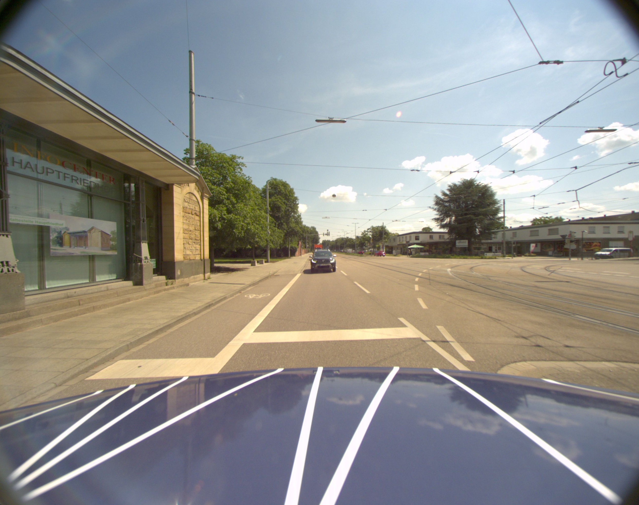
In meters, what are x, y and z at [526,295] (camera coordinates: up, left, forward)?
(-1.45, -7.37, 8.03)

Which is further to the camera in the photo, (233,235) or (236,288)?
(233,235)

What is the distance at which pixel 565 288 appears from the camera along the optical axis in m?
9.51

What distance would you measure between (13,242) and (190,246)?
5596mm

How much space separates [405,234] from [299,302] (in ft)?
237

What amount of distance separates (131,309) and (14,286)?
2263 mm

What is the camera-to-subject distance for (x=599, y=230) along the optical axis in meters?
45.0

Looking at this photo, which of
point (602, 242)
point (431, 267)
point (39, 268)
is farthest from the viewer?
point (602, 242)

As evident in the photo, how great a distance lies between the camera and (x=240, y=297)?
8.45 metres

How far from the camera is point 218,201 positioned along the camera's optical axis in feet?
48.5

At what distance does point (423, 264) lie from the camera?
77.3 feet

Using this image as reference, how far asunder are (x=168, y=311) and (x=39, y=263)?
293 cm

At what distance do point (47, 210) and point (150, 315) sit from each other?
3465mm

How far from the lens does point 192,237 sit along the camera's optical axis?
1046 cm

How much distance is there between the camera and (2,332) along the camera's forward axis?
404 centimetres

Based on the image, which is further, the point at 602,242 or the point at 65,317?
the point at 602,242

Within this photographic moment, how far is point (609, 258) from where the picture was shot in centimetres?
3300

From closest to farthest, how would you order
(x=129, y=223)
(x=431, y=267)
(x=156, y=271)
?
(x=129, y=223)
(x=156, y=271)
(x=431, y=267)

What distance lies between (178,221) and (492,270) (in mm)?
20685

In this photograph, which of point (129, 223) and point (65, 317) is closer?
point (65, 317)

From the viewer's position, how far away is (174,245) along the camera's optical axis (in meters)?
9.01

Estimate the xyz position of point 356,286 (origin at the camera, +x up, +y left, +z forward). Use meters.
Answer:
(-1.41, -1.64, 10.20)

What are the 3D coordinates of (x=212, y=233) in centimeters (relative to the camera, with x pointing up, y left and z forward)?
(132, 669, 1389)
